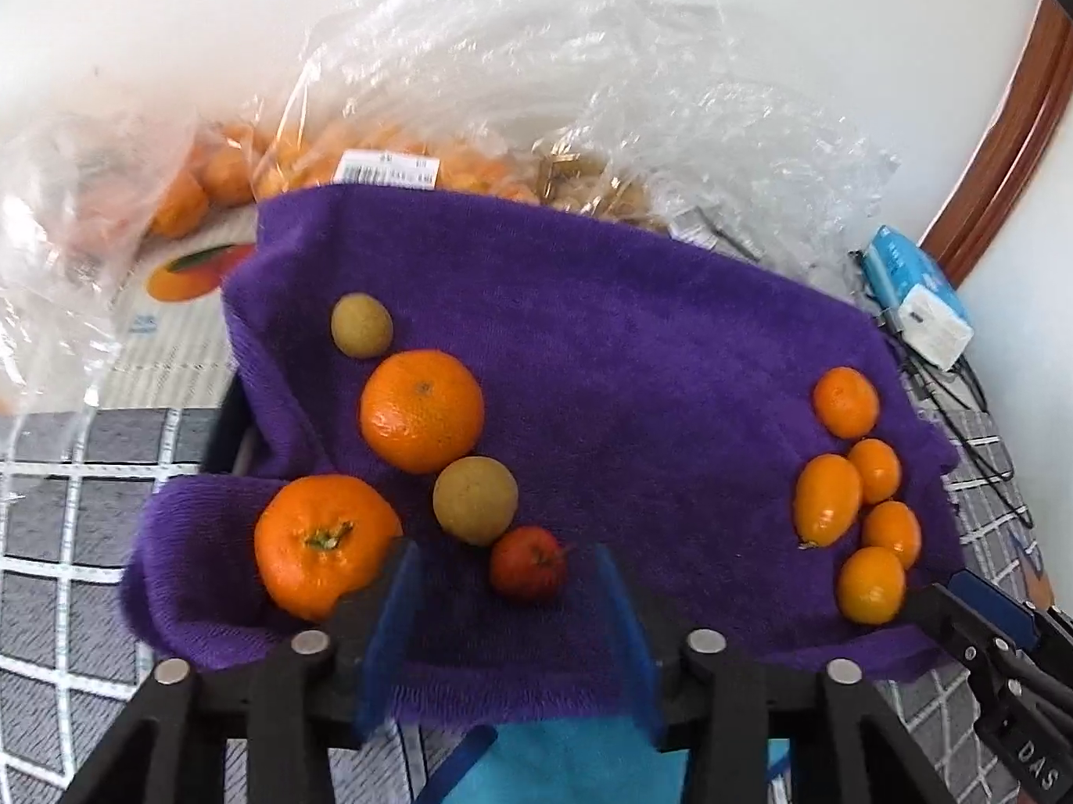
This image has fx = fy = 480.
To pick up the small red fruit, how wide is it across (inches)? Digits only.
0.9
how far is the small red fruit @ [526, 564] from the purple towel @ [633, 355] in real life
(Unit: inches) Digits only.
4.8
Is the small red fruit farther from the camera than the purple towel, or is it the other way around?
purple towel
